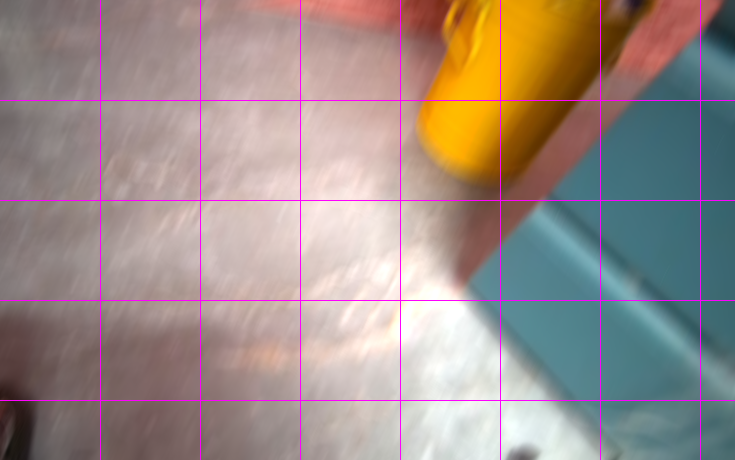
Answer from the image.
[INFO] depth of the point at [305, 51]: 35.2 cm
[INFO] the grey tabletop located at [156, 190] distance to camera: 23.7 cm
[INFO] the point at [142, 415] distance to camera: 17.1 cm
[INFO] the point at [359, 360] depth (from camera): 21.8 cm
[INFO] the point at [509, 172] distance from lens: 31.9 cm
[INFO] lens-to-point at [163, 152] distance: 25.4 cm
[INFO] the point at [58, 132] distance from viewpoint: 23.9 cm
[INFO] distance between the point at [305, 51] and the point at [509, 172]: 18.5 cm
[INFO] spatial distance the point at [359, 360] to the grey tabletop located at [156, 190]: 15.0 cm
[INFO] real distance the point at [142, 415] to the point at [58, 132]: 17.9 cm
